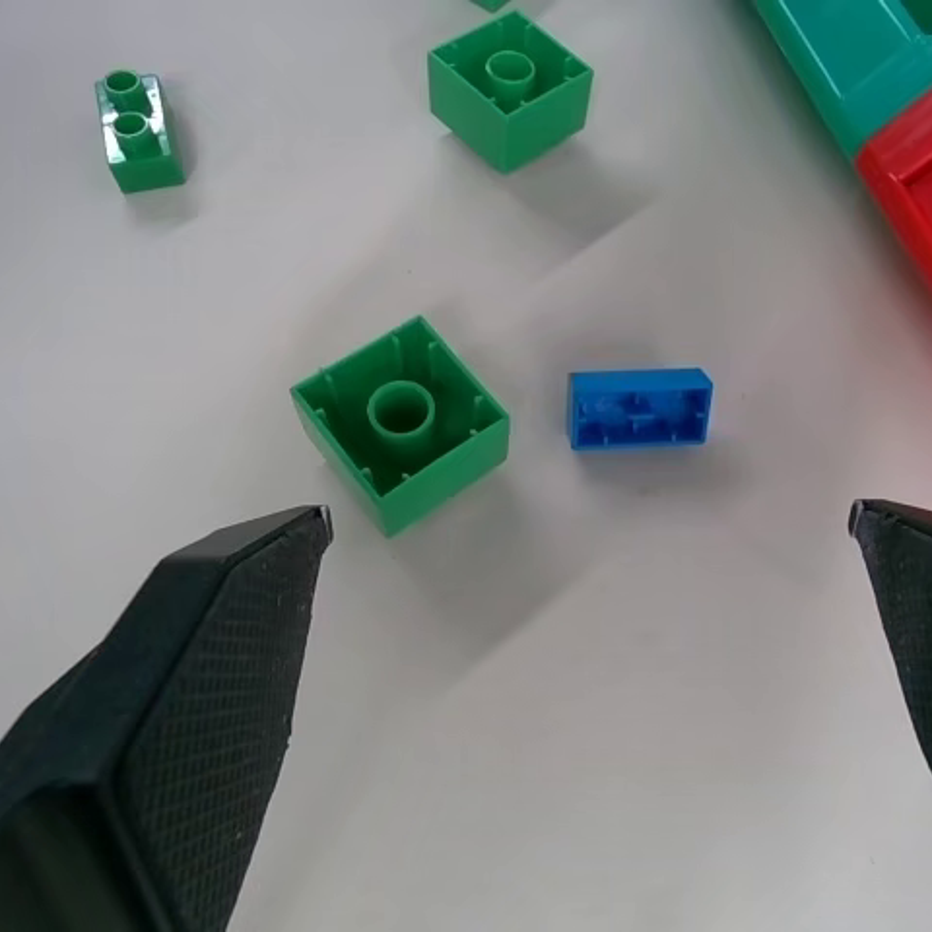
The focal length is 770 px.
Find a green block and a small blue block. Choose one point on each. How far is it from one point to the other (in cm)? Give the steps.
Green block: pixel (397, 416), depth ≈ 16.7 cm
Small blue block: pixel (637, 408), depth ≈ 17.4 cm
Offset in the image plane ≈ 5.3 cm
Depth offset = 17.4 − 16.7 = 0.7 cm
Straight-line distance = √(offset in the image plane² + depth offset²) = √(5.3² + 0.7²) = 5.3 cm
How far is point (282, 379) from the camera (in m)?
0.187
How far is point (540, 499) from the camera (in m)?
0.176
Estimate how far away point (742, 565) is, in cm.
17.3
